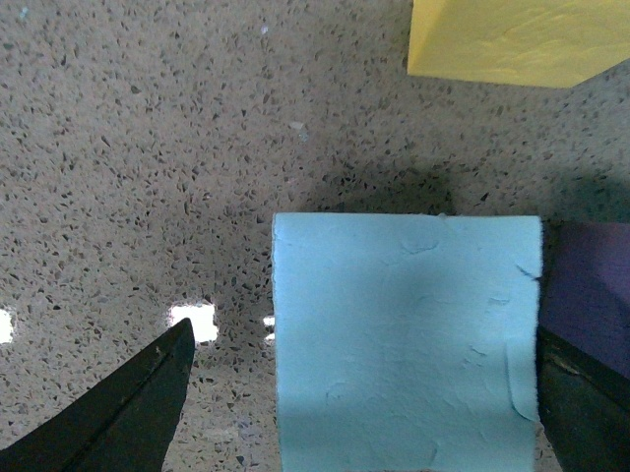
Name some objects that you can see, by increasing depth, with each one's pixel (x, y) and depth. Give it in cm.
- yellow block: [559, 43], 10.2 cm
- dark purple block: [586, 303], 11.2 cm

